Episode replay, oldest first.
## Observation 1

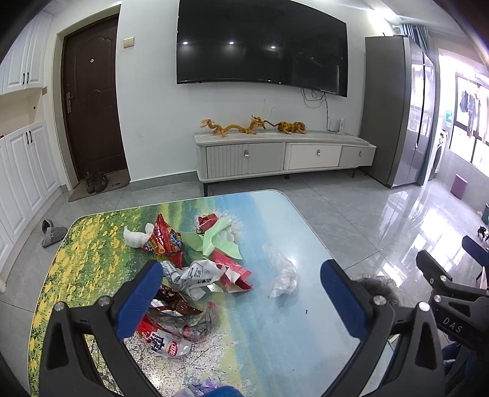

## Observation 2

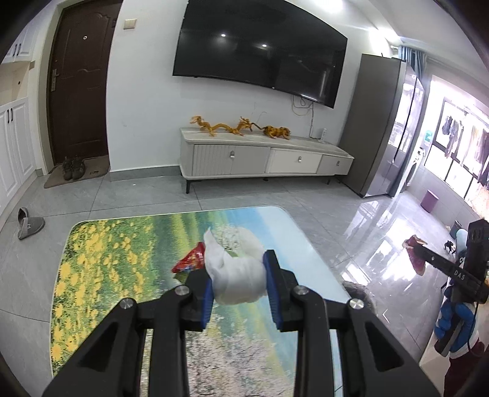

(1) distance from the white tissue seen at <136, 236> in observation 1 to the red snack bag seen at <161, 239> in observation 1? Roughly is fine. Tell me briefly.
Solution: Roughly 0.08 m in a straight line.
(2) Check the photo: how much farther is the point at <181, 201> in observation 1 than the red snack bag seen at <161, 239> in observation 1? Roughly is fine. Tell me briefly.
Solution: 0.18 m, approximately.
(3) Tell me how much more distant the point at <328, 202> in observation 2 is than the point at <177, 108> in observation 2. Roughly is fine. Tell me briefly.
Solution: Approximately 0.44 m.
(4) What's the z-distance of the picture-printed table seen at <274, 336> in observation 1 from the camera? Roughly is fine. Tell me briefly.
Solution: About 0.19 m.
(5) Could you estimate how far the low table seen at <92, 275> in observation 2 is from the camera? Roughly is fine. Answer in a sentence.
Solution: I'd estimate 0.25 m.
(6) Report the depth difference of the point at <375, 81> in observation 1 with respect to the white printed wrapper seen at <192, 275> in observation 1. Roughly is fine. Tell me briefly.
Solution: Estimated 1.09 m.
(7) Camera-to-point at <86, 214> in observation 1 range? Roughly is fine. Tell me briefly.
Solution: Somewhere near 1.15 m.
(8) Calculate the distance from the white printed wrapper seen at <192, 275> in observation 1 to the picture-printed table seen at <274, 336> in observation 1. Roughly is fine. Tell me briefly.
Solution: Roughly 0.13 m in a straight line.
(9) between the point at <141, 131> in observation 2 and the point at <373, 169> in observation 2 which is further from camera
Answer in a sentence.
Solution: That's the point at <373, 169> in observation 2.
